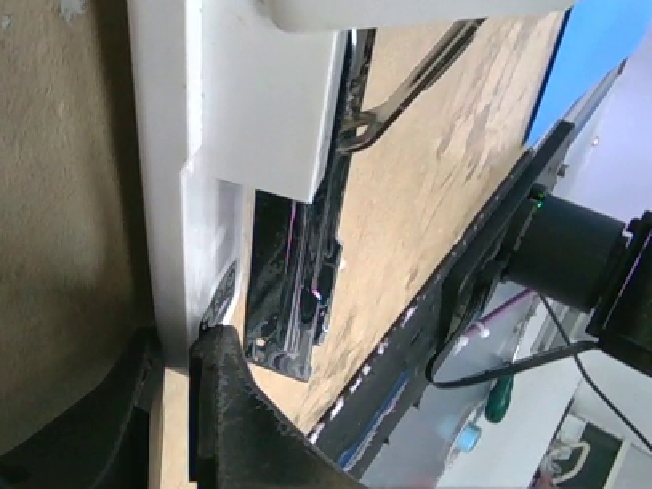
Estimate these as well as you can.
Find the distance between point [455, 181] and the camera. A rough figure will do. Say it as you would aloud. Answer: Thirty-four centimetres
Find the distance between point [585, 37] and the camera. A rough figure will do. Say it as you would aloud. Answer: Forty-four centimetres
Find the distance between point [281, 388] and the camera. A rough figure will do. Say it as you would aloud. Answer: Twenty-four centimetres
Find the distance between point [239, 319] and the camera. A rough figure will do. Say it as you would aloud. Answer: Seventeen centimetres
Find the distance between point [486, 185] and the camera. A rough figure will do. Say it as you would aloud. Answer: Forty centimetres
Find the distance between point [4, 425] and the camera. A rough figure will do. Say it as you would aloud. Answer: Twelve centimetres
